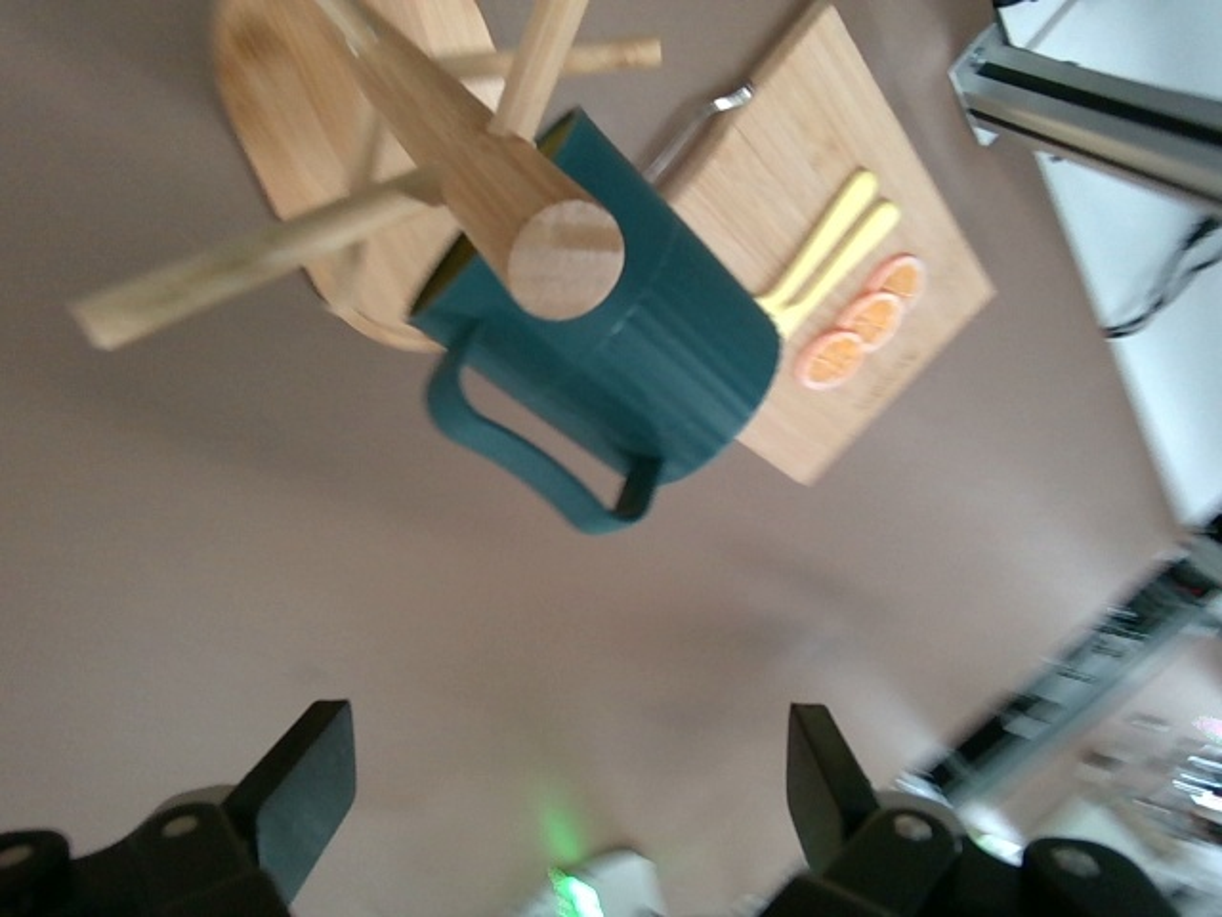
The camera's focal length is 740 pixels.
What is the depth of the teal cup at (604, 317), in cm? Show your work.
Real size ≈ 8.6 cm
Edges: (464, 446), (693, 236)
Apparent size = √((693 - 464)² + (446 - 236)²) = 311 px
Distance = focal length · real size / apparent size = 740 · 8.6 / 311 = 20.5 cm
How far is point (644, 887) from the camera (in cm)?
109.4
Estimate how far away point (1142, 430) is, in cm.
100.7
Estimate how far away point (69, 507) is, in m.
0.43
